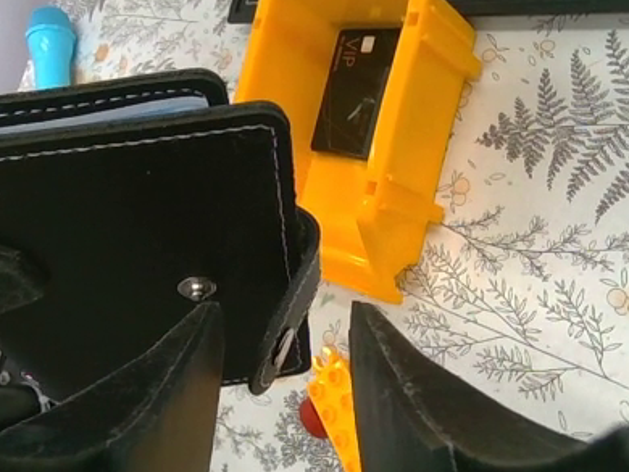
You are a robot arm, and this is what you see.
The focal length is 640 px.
To get the black credit card at column 363, row 53 over to the card holder at column 145, row 190, would it have to go right or left in the image? Answer: Left
Thinking about the card holder at column 145, row 190, would the black credit card at column 363, row 53 need to go farther away from the camera or closer to the camera to end up in the same spot? Answer: Closer
